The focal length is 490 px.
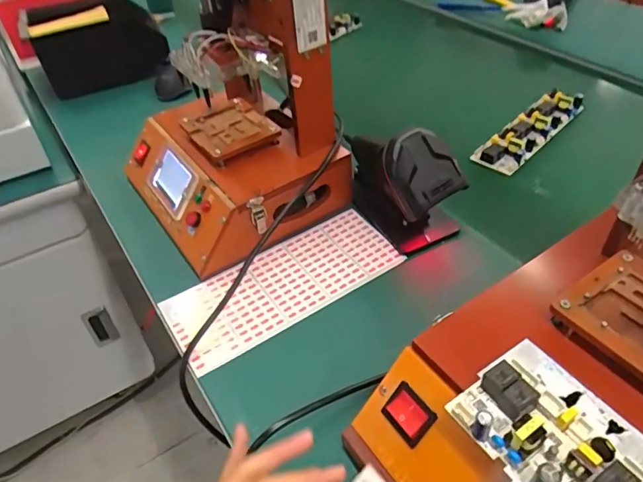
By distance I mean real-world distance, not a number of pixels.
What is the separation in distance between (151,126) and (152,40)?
0.302 m

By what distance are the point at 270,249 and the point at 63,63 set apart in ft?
1.739

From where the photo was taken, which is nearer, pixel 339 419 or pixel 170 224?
pixel 339 419

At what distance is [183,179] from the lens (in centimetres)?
58.9

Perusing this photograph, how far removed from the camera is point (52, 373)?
1.008 metres

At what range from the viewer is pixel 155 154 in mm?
634

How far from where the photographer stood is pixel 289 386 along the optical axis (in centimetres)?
51.5

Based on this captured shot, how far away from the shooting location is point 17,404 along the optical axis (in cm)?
98.7

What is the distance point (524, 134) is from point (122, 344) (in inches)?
35.89

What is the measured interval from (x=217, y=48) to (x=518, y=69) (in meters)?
0.849

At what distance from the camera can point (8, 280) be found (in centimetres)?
87.3

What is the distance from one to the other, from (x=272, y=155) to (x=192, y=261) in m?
0.162

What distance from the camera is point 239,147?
0.572 meters

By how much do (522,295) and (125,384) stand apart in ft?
3.327

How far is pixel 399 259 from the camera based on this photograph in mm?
547

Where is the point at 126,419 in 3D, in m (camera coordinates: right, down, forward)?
(-0.491, 0.448, 1.242)

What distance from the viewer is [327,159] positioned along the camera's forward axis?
571mm

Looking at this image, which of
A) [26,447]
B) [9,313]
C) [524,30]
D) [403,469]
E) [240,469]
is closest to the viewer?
[240,469]

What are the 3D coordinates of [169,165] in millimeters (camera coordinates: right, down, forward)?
(-186, -92, 605)

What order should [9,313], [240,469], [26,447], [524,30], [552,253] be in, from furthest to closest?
[26,447] > [524,30] > [9,313] > [552,253] > [240,469]

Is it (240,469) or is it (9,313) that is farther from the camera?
(9,313)

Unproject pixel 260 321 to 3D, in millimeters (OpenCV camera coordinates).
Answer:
(-62, 82, 505)

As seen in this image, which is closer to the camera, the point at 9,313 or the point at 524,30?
the point at 9,313
